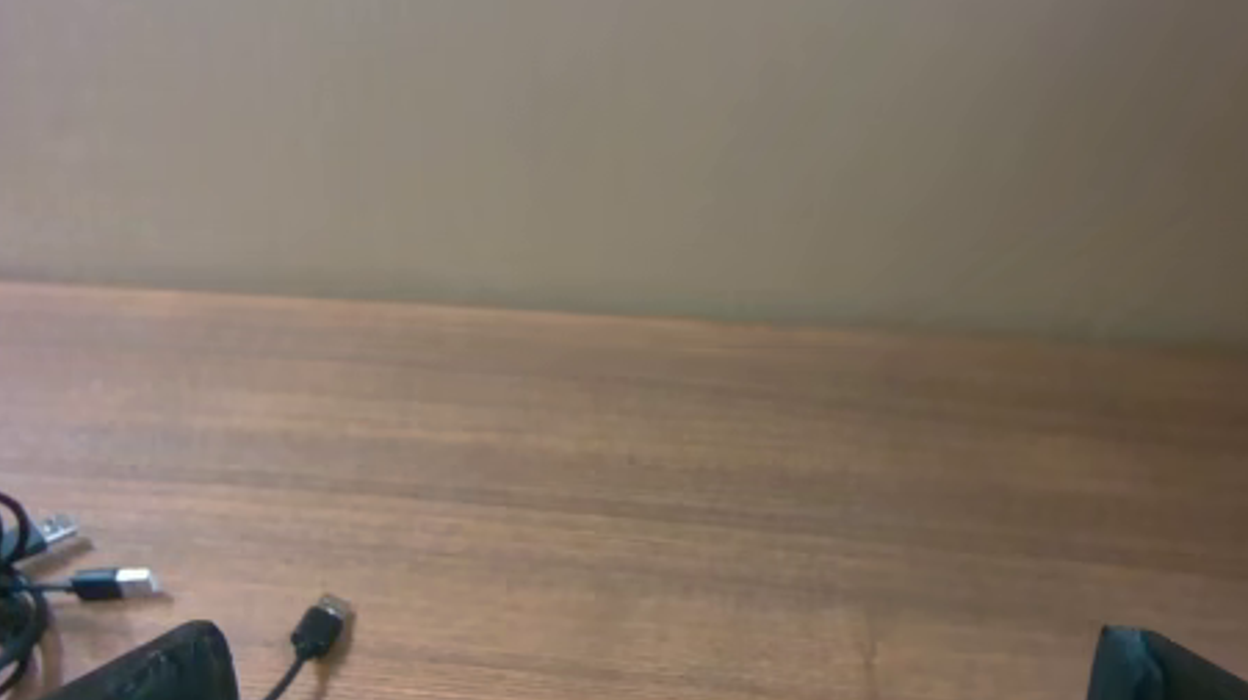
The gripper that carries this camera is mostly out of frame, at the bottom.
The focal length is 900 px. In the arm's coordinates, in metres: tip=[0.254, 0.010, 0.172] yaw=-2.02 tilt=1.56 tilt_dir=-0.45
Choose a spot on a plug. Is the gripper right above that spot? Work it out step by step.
Plug: pixel (325, 623)
Where the gripper would land: below the image
Gap right in the image ≈ -0.131 m
Gap up in the image ≈ 0.192 m
Image right, in the arm's axes = (cos(yaw), sin(yaw)) = (cos(-2.02), sin(-2.02)) = (-0.434, -0.901)
Image up, in the arm's axes = (-sin(yaw), cos(yaw)) = (0.901, -0.434)
Move = gap right × image right + gap up × image up = -0.131 × (-0.434, -0.901) + 0.192 × (0.901, -0.434) = (0.230, 0.035) m
New position = tip + move = (0.254, 0.010) + (0.230, 0.035) = (0.484, 0.045) m
Length of the move = √(0.230² + 0.035²) = 0.233 m
Lined up (within 0.02 m)? 0.233 ≥ 0.02, so no
